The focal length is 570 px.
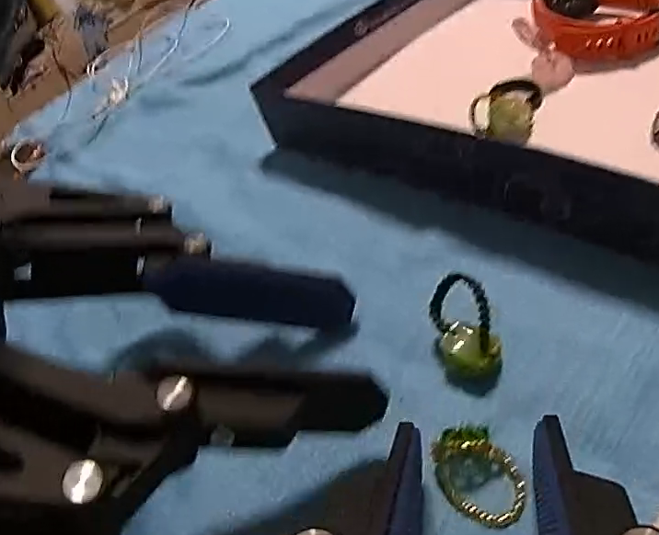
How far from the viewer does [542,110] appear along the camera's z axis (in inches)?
8.30

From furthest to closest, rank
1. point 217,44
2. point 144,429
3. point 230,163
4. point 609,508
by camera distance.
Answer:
point 217,44 → point 230,163 → point 144,429 → point 609,508

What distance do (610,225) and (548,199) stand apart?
0.021 m

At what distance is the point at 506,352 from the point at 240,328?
3.49 inches

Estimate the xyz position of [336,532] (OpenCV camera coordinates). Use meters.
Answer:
(-0.001, 0.039, 0.078)

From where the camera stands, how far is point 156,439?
0.100 meters

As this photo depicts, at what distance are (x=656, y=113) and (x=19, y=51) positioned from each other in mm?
2220

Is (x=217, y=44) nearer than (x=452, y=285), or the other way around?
(x=452, y=285)

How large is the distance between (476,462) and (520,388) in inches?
0.90

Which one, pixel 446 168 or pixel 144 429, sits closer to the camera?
pixel 144 429

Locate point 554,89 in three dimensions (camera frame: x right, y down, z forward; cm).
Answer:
(9.2, -7.7, 21.8)

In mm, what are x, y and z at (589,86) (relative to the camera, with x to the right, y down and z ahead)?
(106, -79, 213)

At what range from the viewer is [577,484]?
3.30 inches

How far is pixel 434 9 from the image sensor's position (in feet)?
0.982

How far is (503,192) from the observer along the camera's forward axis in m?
0.171

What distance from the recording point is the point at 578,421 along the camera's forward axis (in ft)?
0.401

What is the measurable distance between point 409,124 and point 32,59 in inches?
85.14

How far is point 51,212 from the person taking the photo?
0.513 ft

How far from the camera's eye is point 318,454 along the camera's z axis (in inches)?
5.68

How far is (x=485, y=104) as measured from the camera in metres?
0.225

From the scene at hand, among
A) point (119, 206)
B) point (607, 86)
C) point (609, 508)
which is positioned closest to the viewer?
point (609, 508)

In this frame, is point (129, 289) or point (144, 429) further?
point (129, 289)

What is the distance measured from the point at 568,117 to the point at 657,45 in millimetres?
77
